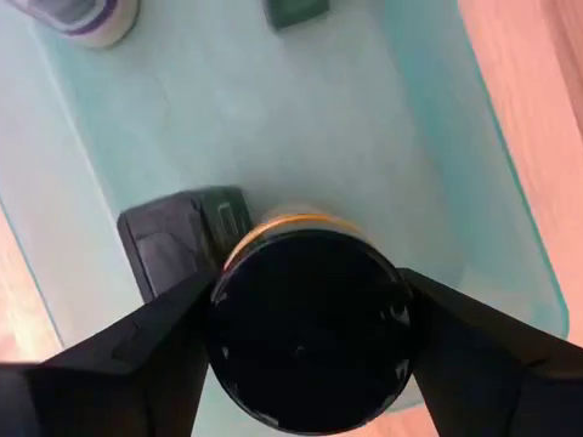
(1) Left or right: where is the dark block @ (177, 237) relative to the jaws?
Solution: Left, no doubt.
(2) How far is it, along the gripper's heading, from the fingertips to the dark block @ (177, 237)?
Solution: The dark block @ (177, 237) is 2.3 cm ahead.
